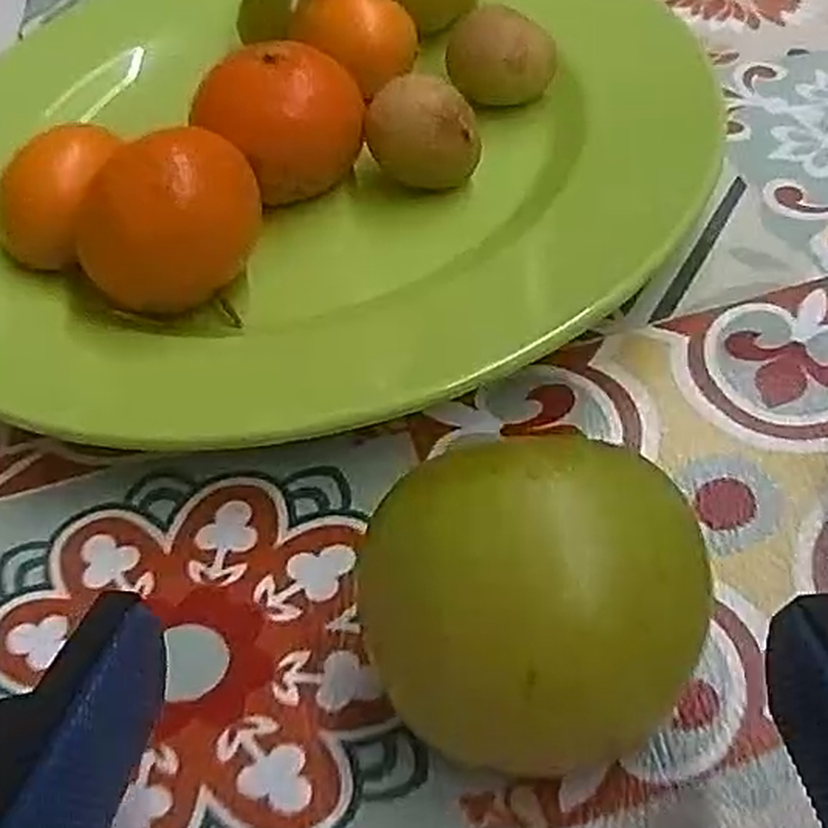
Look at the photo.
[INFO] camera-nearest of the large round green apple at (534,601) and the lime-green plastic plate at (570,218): large round green apple
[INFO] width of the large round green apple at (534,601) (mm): 47
